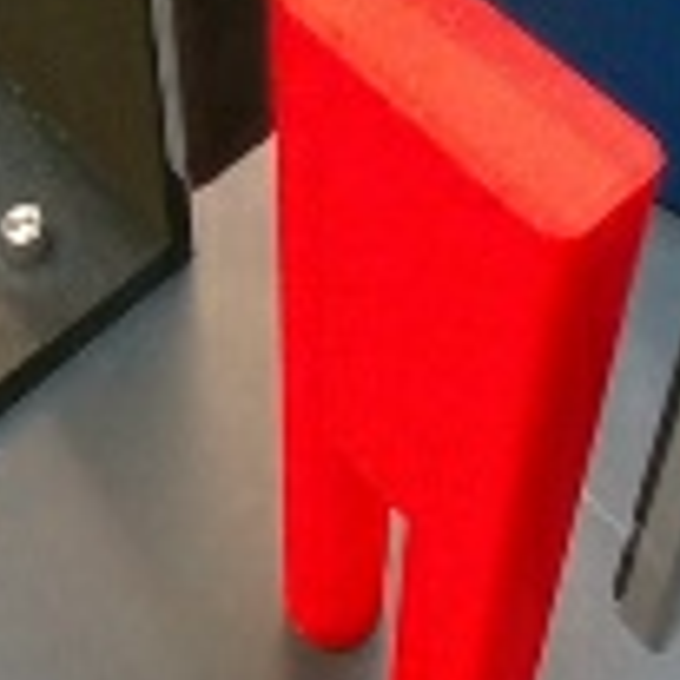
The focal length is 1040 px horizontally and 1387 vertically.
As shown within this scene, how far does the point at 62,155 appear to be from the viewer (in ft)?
0.866

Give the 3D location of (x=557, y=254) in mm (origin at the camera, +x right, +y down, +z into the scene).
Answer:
(22, -6, 108)

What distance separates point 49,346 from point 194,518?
0.046m

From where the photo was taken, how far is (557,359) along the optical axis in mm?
116

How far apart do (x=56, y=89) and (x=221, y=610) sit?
0.114 metres

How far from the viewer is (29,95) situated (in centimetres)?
27.4

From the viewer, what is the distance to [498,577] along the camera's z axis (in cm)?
13.8

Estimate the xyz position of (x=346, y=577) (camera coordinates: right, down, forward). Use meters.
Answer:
(0.001, 0.032, 0.184)

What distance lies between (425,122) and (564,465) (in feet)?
0.126

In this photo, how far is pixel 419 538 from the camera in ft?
0.485

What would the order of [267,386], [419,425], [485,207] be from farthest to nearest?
1. [267,386]
2. [419,425]
3. [485,207]

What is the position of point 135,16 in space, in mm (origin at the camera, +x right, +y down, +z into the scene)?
(-41, -48, 219)

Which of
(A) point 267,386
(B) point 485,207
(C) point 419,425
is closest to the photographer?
(B) point 485,207

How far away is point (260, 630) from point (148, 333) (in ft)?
0.221

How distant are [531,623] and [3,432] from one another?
0.414ft

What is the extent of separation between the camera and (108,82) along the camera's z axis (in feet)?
0.786

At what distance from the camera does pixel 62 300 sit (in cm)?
23.7

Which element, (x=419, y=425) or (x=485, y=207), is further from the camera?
(x=419, y=425)

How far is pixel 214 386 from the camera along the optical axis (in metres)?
0.233

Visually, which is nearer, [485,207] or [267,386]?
[485,207]

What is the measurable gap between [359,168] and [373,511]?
0.062 meters

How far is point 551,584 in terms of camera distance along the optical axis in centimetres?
15.0
